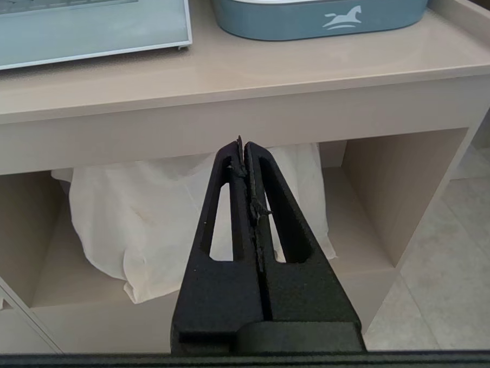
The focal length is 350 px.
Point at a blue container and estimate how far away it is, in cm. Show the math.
Position in the image: (271, 8)
Opposite edges: (214, 8), (425, 8)
Apparent size = 425 − 214 = 211 px
Physical size ≈ 31.3 cm
Depth = focal length × physical size / apparent size = 350 × 31.3 / 211 = 51.9 cm
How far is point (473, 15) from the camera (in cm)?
48.3
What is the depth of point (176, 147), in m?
0.48
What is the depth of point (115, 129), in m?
0.45
